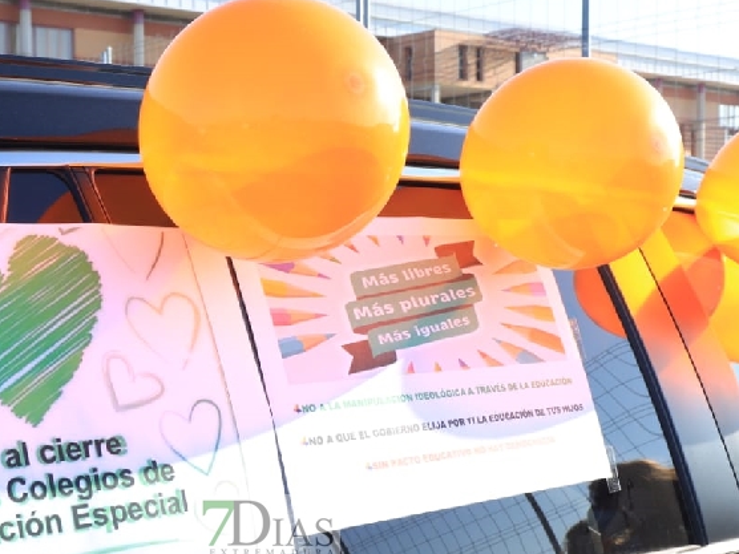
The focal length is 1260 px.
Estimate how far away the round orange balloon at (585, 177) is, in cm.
172.4
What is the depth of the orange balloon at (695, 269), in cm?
211.7
